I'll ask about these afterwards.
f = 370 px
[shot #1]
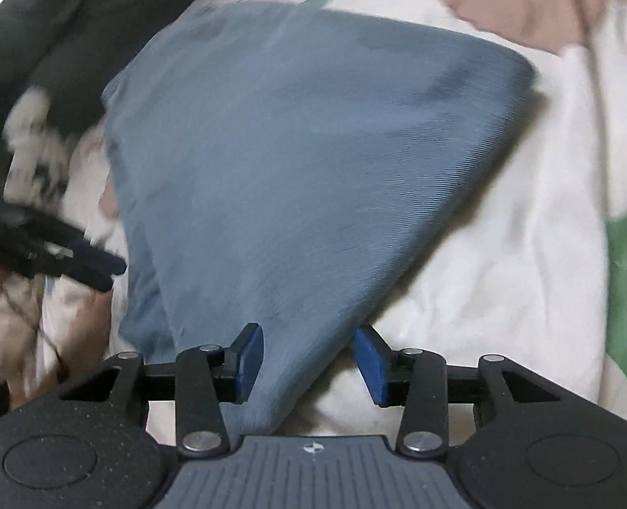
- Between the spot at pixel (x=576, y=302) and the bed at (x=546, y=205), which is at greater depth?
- the bed at (x=546, y=205)
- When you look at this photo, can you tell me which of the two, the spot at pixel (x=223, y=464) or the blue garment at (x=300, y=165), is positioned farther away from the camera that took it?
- the blue garment at (x=300, y=165)
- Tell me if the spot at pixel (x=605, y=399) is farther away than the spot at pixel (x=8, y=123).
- no
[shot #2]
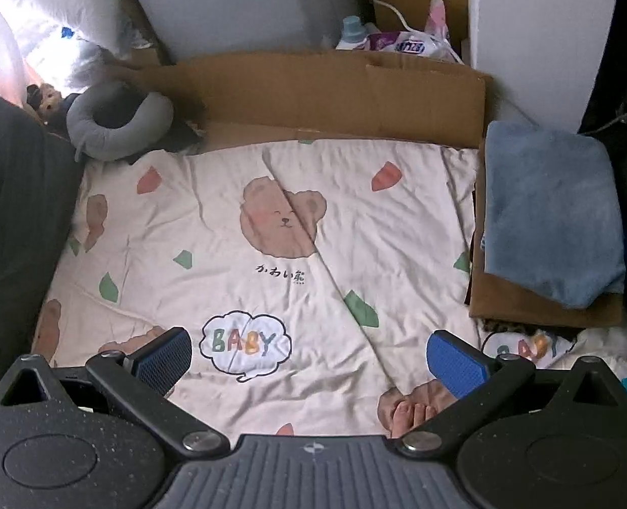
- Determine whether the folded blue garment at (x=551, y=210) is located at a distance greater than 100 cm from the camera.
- no
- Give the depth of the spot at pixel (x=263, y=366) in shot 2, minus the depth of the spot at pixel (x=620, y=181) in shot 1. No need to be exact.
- 51 cm
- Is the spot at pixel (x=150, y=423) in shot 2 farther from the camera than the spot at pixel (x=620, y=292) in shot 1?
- no
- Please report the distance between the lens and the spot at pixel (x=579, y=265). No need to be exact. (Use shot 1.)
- roughly 13 cm
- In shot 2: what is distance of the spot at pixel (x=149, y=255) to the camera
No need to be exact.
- roughly 81 cm
